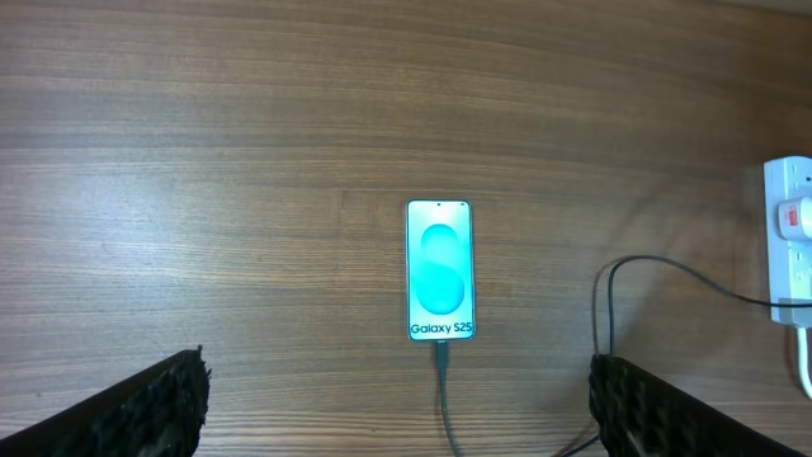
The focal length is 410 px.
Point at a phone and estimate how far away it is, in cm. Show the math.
Location: (438, 217)
Edges: (438, 201), (442, 340)
Span in the image = √((442 − 438)² + (340 − 201)²) = 139 px
Physical span ≈ 14.4 cm
Depth = focal length × physical span / span in the image = 410 × 14.4 / 139 = 42.5 cm
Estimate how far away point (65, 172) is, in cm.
39.0
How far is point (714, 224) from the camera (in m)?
0.50
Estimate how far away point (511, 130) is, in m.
0.47
